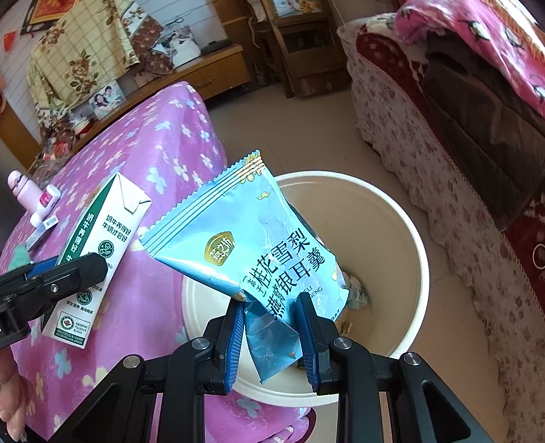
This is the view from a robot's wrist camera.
Operator: Along the viewing direction, how far away is the white waste bucket located at x=409, y=237? Answer in mm.
Robot: About 209mm.
Operator: Along the viewing direction, how far away is the blue snack bag located at x=249, y=245? Answer in mm.
Robot: About 107mm.
Operator: Along the viewing direction, how far away is the flower-patterned sofa located at x=432, y=143? Answer in mm.
Robot: About 381mm.
Operator: Along the viewing direction, how far away is the low cabinet located at x=204, y=72? Answer in mm.
Robot: About 1133mm.
Operator: Along the viewing direction, how far away is the spot at x=154, y=294? Answer in mm.
Robot: About 176mm.
Operator: Along the viewing direction, how far away is the spot at x=361, y=307? Answer in mm.
Robot: About 392mm.
